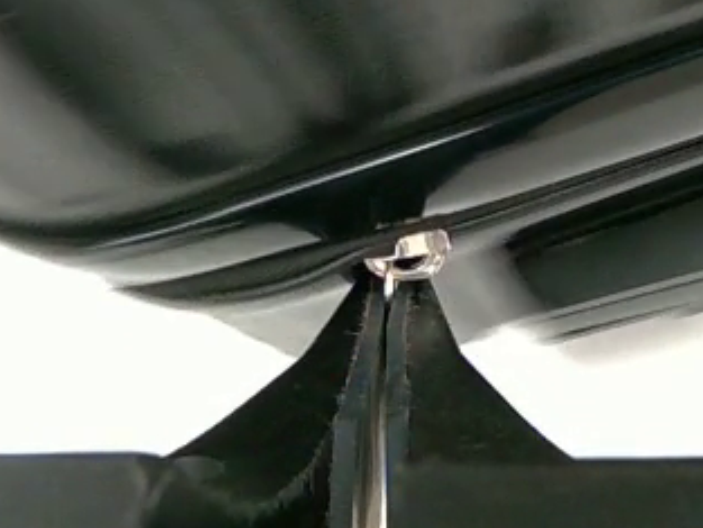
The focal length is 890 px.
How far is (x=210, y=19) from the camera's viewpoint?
93 millimetres

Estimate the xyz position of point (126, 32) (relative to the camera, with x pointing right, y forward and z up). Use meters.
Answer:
(-0.024, 0.094, 0.025)

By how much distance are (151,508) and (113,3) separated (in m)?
0.069

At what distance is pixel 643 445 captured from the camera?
0.216 m

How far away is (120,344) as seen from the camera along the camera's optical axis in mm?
280

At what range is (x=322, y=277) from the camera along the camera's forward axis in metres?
0.137

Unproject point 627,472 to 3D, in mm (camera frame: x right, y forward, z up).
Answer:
(10, 33, -8)

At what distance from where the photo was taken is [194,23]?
9.3cm

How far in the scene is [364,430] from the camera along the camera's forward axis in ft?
0.288

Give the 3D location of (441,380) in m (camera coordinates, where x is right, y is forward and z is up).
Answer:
(0.010, 0.098, -0.013)

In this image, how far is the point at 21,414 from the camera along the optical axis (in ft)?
0.930

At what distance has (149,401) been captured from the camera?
0.269 metres

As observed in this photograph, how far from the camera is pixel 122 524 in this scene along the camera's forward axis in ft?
0.111
